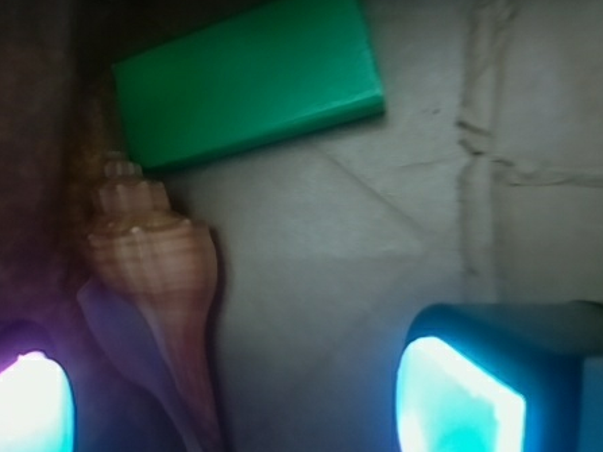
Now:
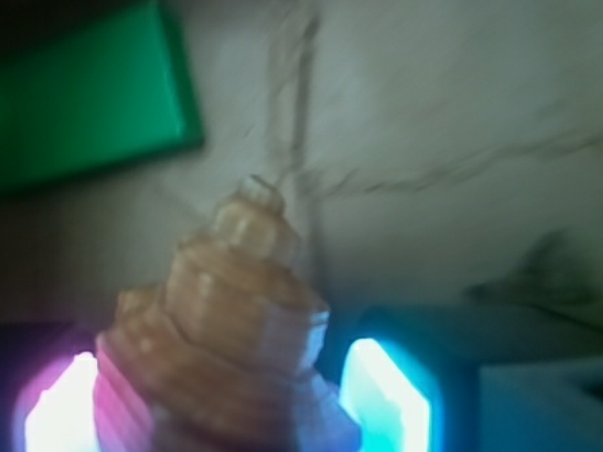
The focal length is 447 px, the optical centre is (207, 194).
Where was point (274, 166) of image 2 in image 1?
[465, 149]
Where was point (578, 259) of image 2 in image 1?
out of view
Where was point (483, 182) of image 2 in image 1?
out of view
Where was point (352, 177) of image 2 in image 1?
[544, 168]
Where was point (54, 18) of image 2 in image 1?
out of view
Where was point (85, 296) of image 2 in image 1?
[241, 264]
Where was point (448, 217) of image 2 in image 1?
out of view
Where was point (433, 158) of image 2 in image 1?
out of view
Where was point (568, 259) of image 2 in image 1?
out of view
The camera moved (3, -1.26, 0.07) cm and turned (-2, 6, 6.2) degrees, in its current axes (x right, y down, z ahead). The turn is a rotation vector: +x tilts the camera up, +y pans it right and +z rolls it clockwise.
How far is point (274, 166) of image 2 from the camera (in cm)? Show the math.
In image 1: (465, 149)
Lens distortion: too large to triangulate
Depth by eye ~ 10.2 cm
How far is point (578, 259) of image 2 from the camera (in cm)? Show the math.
In image 1: out of view, so can't triangulate
Depth by eye ~ 8.8 cm
